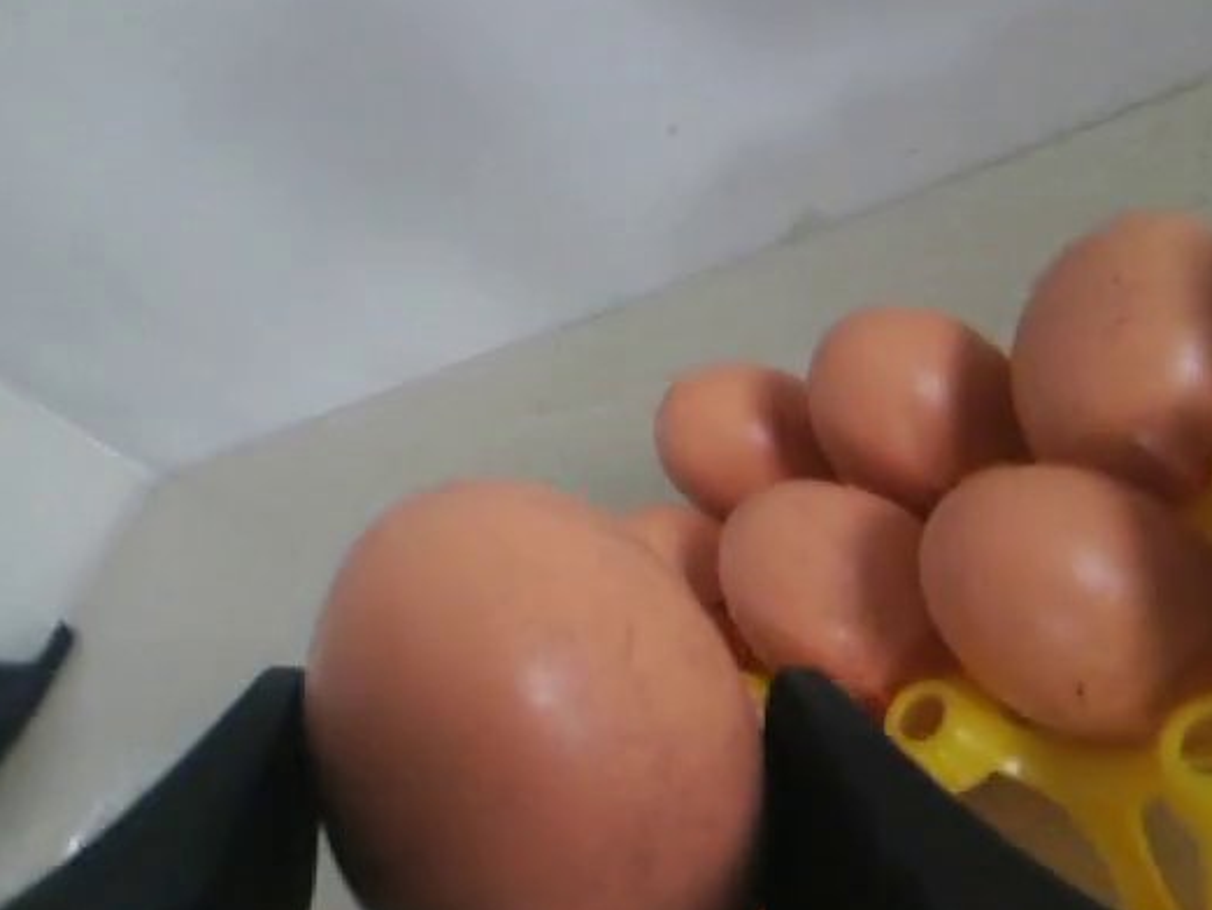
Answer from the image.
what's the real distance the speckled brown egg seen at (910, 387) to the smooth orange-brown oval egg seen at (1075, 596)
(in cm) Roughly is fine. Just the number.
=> 7
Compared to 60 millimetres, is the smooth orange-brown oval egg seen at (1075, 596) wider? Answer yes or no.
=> No
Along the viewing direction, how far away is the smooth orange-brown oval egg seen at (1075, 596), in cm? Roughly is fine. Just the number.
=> 17
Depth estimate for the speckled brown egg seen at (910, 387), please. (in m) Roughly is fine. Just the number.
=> 0.23
